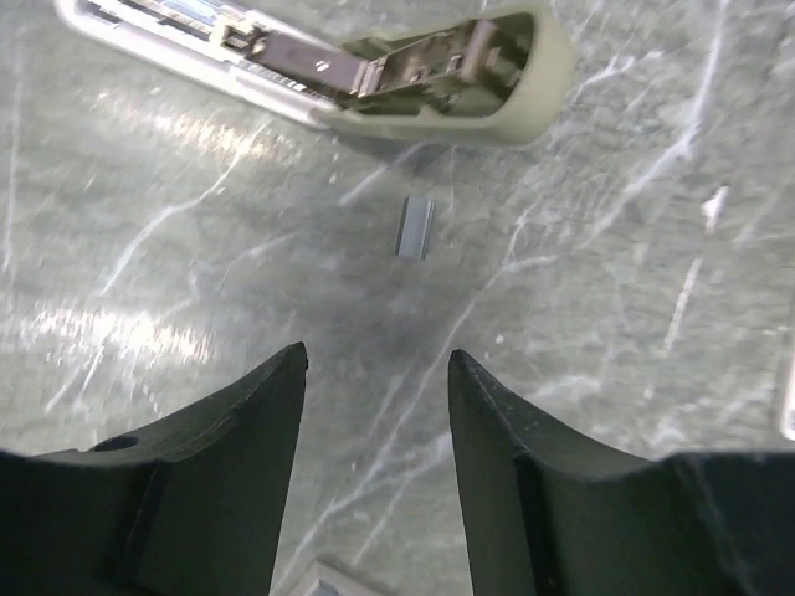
| Euclidean distance to the stapler from fingertips | 8.2 centimeters |
